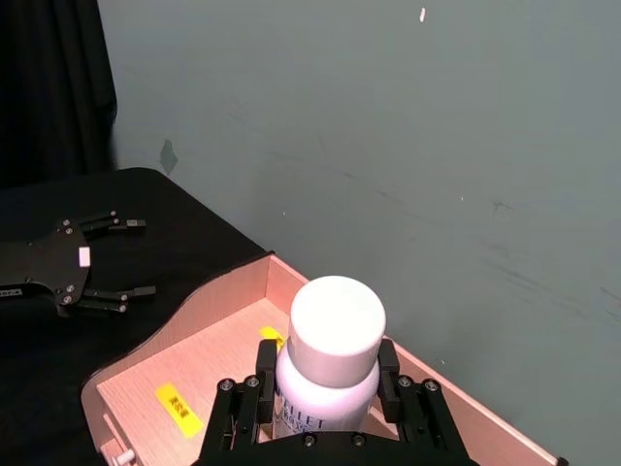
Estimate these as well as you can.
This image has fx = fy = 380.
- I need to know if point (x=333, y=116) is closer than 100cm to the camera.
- Yes
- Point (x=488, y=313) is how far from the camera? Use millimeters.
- Around 395mm
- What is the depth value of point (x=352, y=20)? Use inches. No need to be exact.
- Around 16in
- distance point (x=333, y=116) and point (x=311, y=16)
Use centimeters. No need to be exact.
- Around 11cm
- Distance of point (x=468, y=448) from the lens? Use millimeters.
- Around 272mm
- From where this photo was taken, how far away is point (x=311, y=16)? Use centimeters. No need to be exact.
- Around 43cm
